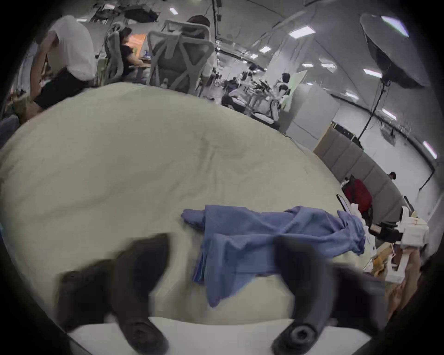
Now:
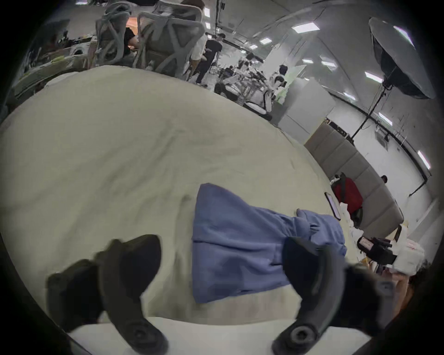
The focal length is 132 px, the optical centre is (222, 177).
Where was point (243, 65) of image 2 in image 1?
[247, 76]
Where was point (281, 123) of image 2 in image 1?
[289, 130]
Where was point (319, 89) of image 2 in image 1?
[322, 92]
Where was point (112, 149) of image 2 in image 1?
[162, 164]
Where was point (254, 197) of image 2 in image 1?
[281, 201]
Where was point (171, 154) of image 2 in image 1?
[214, 168]
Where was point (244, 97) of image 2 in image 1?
[250, 108]
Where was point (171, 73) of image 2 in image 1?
[185, 90]
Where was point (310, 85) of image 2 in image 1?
[313, 89]
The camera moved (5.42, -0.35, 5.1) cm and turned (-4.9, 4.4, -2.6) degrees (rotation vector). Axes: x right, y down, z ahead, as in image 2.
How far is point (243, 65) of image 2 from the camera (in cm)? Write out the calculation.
Same point in image 1: (247, 76)
Lens distortion: too large to triangulate
Depth: about 248.5 cm
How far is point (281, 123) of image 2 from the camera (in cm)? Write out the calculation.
Same point in image 1: (289, 130)
Lens distortion: too large to triangulate
Depth: about 282.4 cm
